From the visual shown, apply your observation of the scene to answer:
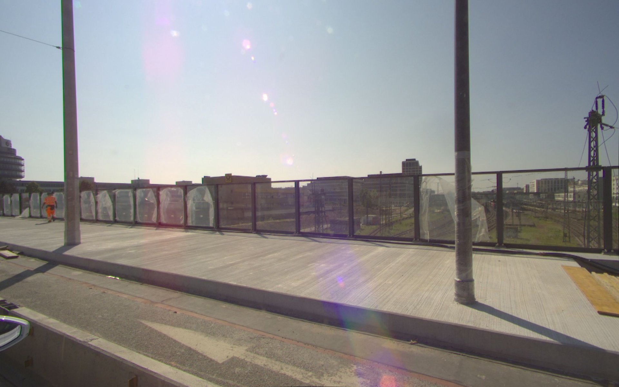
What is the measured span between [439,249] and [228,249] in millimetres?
5375

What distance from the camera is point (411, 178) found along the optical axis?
8.84 meters

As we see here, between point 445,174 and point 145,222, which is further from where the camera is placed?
point 145,222

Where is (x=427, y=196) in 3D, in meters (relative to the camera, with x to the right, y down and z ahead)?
(3.21, -0.07, 8.67)

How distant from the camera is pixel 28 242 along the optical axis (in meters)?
10.5

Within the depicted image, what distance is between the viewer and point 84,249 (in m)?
8.84

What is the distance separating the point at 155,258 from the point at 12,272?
9.77 feet

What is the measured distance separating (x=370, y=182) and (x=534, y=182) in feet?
13.2

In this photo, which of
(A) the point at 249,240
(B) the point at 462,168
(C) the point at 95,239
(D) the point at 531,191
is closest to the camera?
(B) the point at 462,168

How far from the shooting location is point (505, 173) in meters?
7.76

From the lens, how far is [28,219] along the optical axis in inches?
796

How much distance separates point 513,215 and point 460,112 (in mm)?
4916

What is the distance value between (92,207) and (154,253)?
1639cm

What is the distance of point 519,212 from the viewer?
300 inches

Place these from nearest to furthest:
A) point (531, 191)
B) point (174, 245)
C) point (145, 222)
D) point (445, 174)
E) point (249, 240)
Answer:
1. point (531, 191)
2. point (445, 174)
3. point (174, 245)
4. point (249, 240)
5. point (145, 222)

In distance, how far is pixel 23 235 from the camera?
12.2 m

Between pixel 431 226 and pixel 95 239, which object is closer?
pixel 431 226

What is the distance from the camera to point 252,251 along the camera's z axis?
8012 mm

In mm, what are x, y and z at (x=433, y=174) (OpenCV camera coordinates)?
(3365, -643, 8607)

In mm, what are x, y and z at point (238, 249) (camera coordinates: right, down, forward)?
(-1868, 1272, 8306)

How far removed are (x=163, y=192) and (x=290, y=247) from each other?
918 cm

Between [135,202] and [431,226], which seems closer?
[431,226]

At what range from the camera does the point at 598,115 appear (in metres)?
15.0
